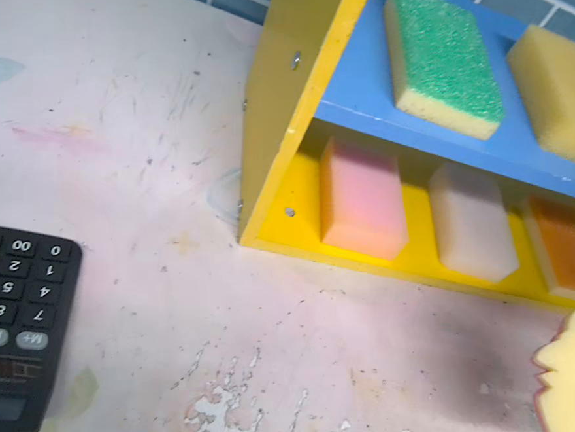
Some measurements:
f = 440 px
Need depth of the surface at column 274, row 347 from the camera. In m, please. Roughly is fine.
0.33
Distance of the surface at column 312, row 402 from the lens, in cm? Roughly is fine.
31
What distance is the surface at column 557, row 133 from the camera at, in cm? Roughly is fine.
33
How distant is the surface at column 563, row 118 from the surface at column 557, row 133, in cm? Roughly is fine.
1
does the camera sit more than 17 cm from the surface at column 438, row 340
yes
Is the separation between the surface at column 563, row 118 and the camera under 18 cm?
no
